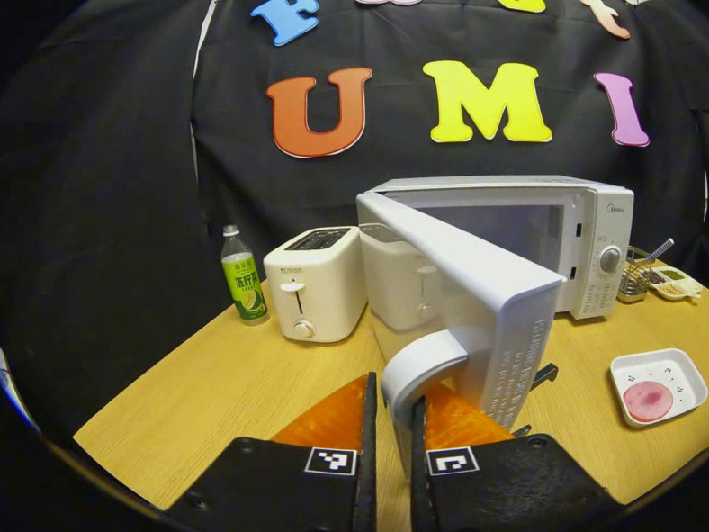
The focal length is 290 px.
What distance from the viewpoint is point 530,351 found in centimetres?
9.7

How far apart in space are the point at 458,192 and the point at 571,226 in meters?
0.180

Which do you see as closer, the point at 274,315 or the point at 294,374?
the point at 294,374

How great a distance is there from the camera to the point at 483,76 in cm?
54.5

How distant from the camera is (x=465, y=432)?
0.081 m

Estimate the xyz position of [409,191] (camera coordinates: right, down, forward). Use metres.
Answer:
(0.068, -0.106, 0.343)

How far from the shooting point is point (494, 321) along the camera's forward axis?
0.290ft

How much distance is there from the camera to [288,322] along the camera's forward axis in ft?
1.394

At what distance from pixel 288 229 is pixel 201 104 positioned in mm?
525

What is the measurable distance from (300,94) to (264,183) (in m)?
0.294

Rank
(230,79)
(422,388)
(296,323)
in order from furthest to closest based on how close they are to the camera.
(230,79)
(296,323)
(422,388)

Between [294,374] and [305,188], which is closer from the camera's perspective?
[294,374]

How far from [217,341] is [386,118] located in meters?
0.678

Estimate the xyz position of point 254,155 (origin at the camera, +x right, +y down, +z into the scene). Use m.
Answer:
(-0.285, -0.334, 0.702)

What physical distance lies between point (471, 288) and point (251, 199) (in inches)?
29.72

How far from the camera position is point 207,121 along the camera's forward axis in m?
0.663

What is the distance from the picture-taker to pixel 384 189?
35.9 centimetres

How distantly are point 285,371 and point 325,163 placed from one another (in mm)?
563

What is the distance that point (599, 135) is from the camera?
49.0 cm

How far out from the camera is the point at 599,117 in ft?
1.543

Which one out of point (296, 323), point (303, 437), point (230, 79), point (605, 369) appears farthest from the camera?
point (230, 79)

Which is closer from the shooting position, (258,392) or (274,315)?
(258,392)

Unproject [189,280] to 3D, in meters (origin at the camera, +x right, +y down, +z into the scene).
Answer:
(-0.473, 0.053, 0.724)
